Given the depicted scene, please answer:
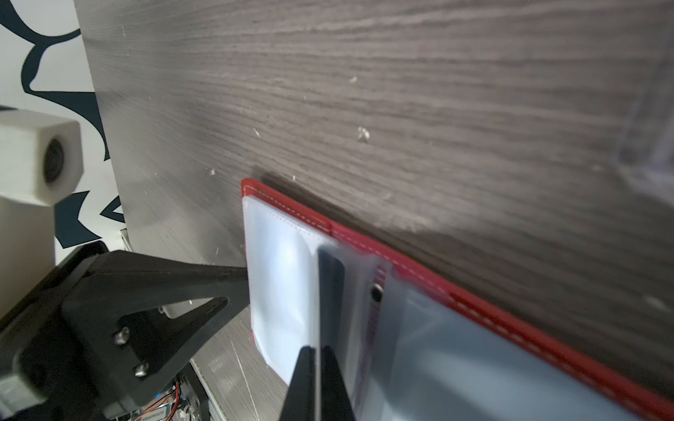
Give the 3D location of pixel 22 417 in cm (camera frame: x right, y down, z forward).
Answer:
(-11.2, 6.9, 9.4)

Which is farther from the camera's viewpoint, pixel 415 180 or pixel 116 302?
pixel 116 302

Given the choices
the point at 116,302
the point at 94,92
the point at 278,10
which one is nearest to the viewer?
the point at 278,10

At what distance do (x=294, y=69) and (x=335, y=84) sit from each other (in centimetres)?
2.0

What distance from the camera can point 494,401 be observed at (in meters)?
0.074

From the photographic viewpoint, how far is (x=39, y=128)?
0.093 m

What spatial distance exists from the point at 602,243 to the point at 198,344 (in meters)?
0.167

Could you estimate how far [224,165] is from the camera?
0.502ft

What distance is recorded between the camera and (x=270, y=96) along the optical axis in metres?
0.109

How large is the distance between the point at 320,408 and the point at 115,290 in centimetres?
10.5

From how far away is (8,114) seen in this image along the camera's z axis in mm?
96

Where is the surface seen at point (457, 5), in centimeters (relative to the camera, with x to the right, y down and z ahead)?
(2.6, -4.1, 5.9)

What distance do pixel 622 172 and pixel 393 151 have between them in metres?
0.045

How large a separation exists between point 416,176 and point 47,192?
13.7cm

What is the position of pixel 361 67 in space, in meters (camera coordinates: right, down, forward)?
(0.007, -0.038, 0.078)

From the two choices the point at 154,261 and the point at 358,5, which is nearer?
the point at 358,5

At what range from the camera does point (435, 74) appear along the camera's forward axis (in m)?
0.066

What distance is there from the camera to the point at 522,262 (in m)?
0.064

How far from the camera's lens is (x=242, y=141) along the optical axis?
132mm

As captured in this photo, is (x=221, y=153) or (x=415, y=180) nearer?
(x=415, y=180)

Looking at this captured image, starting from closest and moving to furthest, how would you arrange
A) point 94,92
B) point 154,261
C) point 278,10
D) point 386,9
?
point 386,9, point 278,10, point 154,261, point 94,92

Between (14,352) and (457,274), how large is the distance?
0.486 feet

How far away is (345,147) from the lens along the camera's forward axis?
0.089 m
